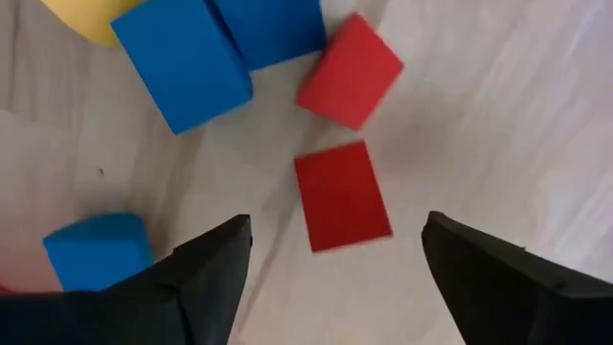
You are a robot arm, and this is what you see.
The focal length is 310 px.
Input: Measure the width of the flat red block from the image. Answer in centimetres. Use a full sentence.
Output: The flat red block has a width of 3.0 cm.
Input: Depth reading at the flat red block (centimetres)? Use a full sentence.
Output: The picture puts the flat red block at a depth of 12.1 cm.
